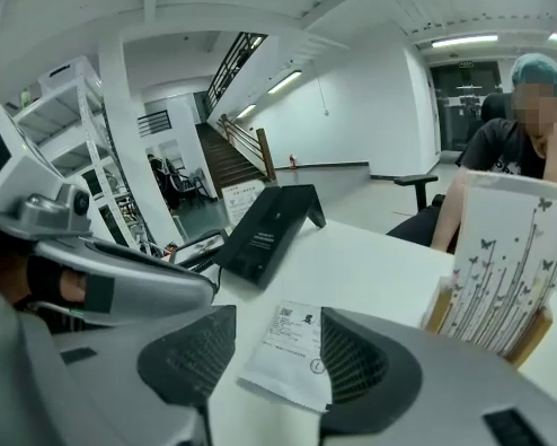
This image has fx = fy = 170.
Work out how far the spot at pixel (x=135, y=141) is from the camera's viewpoint. Measure in m. Roughly is fine.
Approximately 1.1 m.
If you measured from the camera, would the spot at pixel (x=263, y=361) or the spot at pixel (x=311, y=78) be closer?
The spot at pixel (x=263, y=361).
Note to self: check how much farther the spot at pixel (x=194, y=133) is from the camera than the spot at pixel (x=149, y=201). Measure in m. Roughly is fine.
Approximately 1.7 m.
camera to the spot at pixel (x=319, y=94) distance pls
Measure in m. Roughly is fine.
Approximately 3.3 m.
Is the tea bag seen at (x=288, y=356) in excess of 0.06 m from the lens?
Yes.
Quick one: depth of the spot at pixel (x=347, y=210), in m? Roughly is fine.
Approximately 2.3 m.
